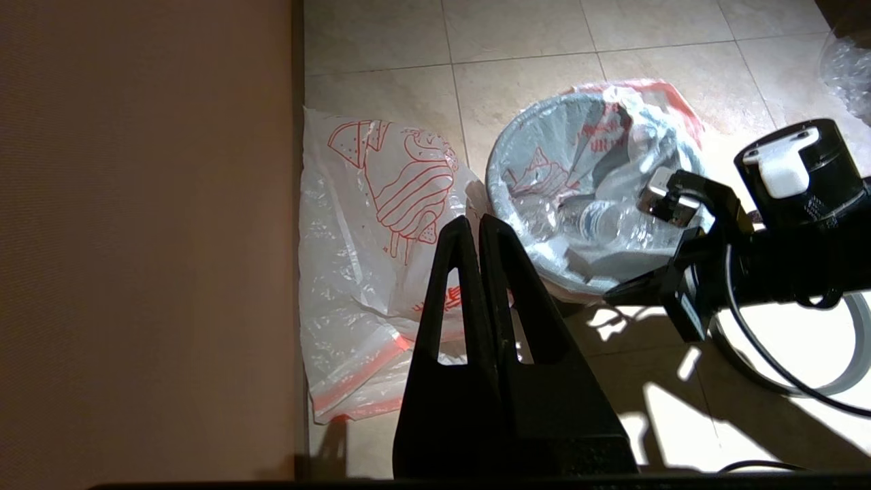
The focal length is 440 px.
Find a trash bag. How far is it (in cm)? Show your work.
Location: (388, 186)
Edge pixels: (381, 413), (398, 124)
Size in the image = sqrt((398 - 381)^2 + (413 - 124)^2) = 289 px
Physical size ≈ 41.7 cm
Depth = focal length * physical size / size in the image = 440 * 41.7 / 289 = 63.5 cm
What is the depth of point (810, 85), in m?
0.905
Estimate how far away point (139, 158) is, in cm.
26.8
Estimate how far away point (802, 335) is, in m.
0.722
